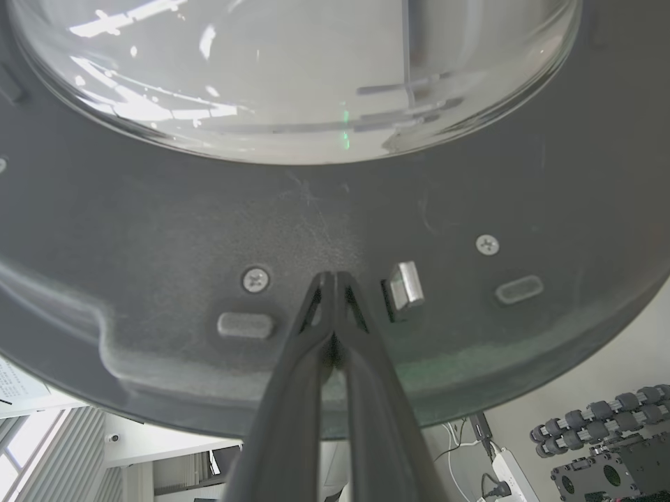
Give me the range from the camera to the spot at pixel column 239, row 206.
~13.9 cm
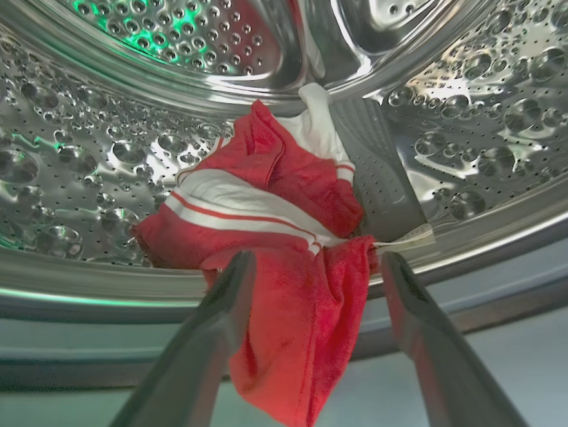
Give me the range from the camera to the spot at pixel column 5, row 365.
~10.7 cm
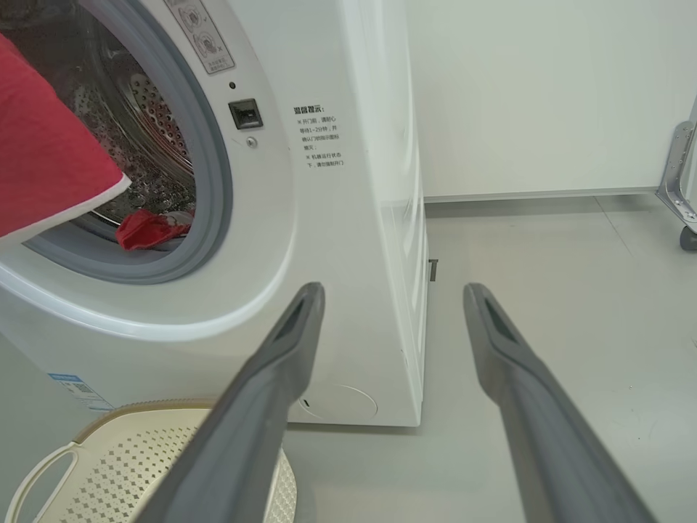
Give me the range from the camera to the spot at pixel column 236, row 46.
~23.7 cm
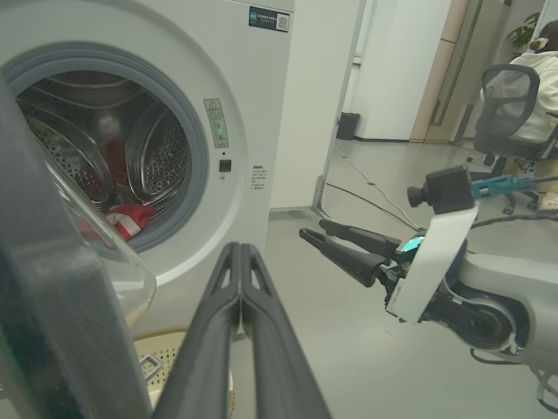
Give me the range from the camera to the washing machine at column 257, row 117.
~44.3 cm
